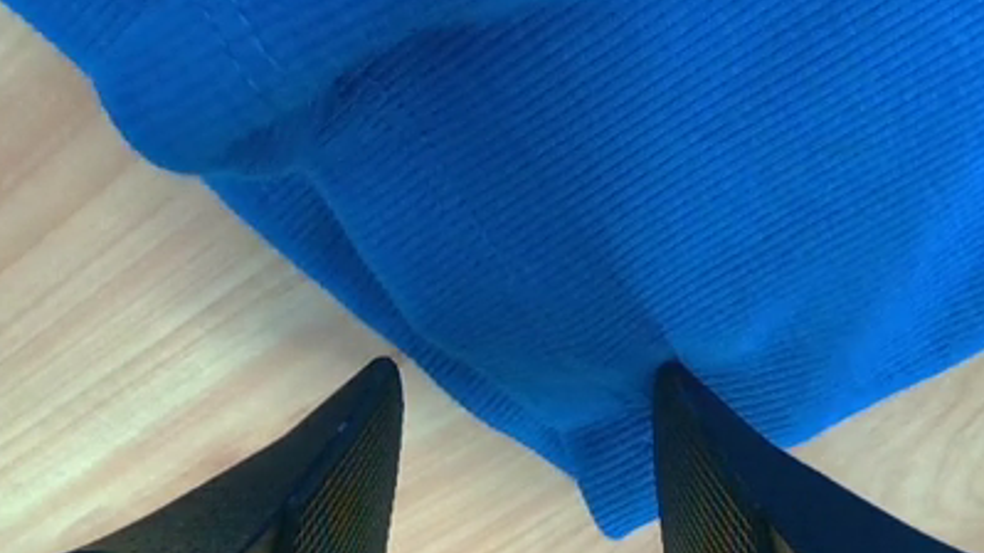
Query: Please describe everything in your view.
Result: A piece of ribbed blue fabric, folded over itself in places, lies on a light surface with a wood-grain look. Two dark, ridged gripper fingers reach in from the bottom edge, and the right one overlaps the fabric.
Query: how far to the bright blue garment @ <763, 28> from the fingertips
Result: My estimate: 6.5 cm.
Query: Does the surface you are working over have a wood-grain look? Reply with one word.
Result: Yes
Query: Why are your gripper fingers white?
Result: They aren't white; they're black.
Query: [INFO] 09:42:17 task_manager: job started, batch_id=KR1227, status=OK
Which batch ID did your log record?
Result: KR1227
